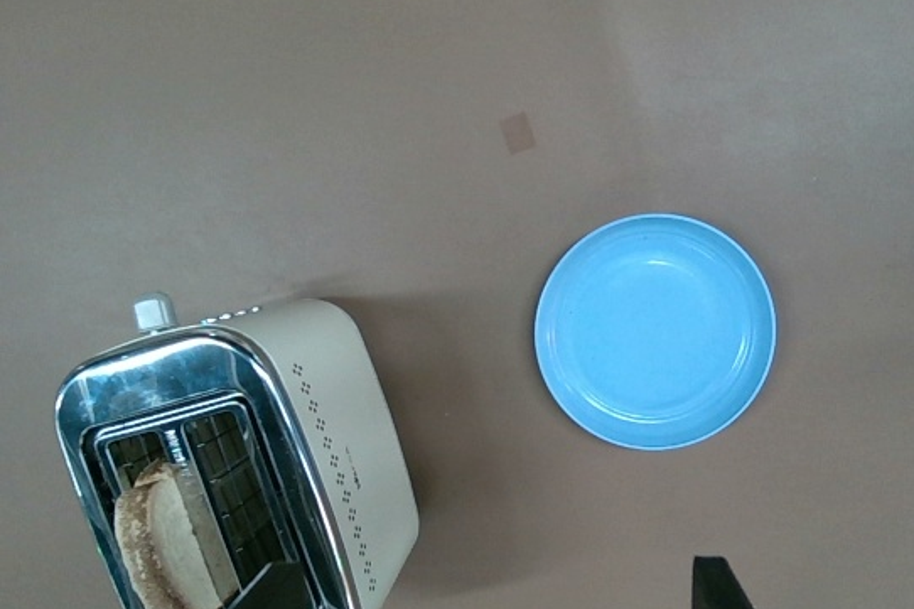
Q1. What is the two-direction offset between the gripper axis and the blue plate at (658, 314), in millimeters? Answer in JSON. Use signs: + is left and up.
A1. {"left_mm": -106, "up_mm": 37}

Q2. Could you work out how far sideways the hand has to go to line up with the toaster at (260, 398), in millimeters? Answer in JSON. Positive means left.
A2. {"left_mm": 165}

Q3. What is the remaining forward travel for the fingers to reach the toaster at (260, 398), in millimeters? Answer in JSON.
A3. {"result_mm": 236}

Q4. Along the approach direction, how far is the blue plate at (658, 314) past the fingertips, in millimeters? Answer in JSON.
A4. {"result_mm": 398}

